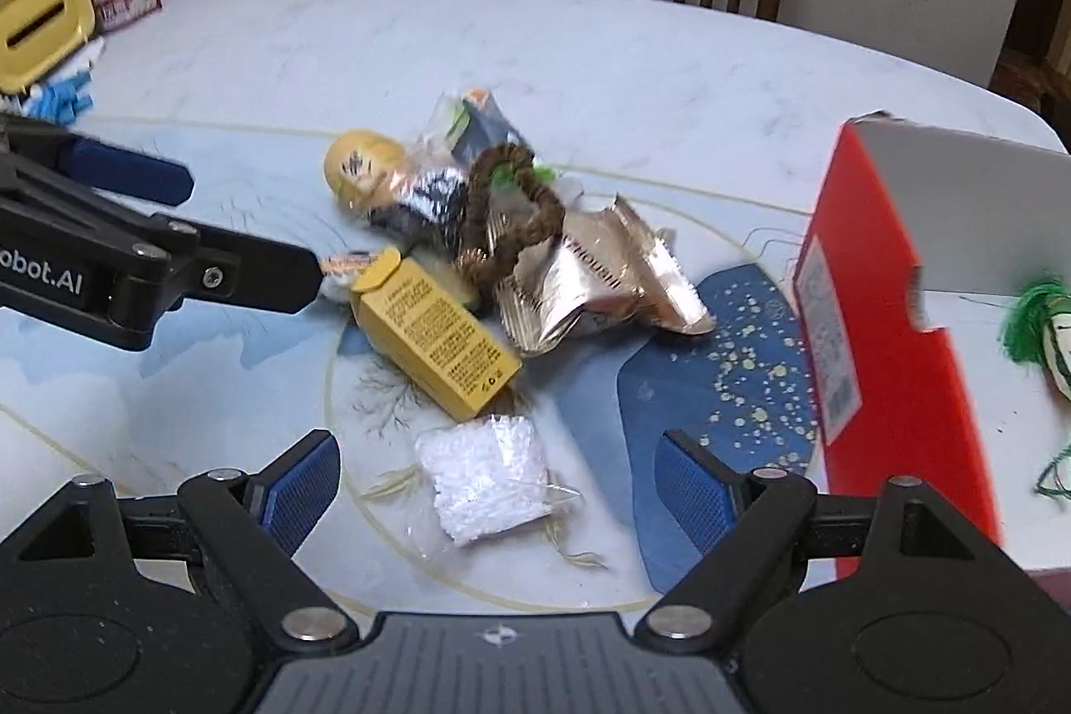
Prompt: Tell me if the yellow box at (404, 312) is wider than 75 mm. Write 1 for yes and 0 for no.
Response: 0

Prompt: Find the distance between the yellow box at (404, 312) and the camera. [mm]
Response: About 264 mm

